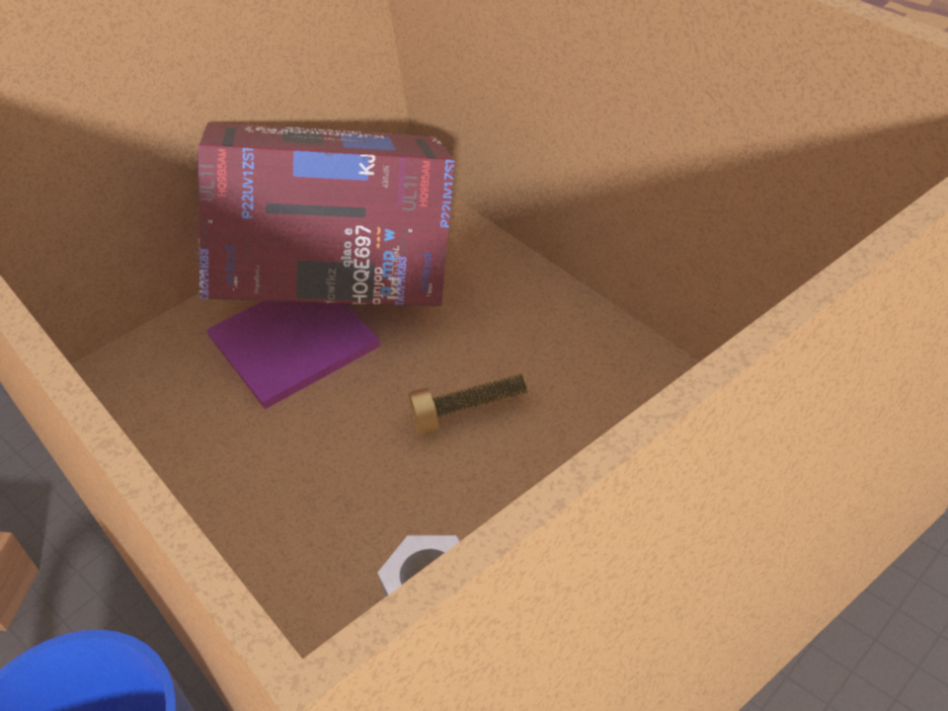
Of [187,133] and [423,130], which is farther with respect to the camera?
[423,130]

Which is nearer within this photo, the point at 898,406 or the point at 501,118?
the point at 898,406

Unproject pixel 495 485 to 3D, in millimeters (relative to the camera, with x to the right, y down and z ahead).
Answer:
(10, 64, 504)

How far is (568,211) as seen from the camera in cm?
57.3

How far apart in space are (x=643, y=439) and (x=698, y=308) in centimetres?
29.9

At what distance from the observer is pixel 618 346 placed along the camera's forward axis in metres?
0.56

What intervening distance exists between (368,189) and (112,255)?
0.515 feet

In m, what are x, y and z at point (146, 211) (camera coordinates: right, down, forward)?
(-0.183, -0.080, 0.576)

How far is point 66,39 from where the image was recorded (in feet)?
1.63

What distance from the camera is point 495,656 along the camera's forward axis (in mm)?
243

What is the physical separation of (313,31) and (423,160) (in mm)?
118

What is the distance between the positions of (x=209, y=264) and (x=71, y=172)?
0.09 metres

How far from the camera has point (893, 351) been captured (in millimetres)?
313

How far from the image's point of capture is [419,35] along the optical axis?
600mm

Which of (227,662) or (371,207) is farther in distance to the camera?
(371,207)

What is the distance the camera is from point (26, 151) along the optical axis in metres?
0.51

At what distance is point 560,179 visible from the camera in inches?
22.14
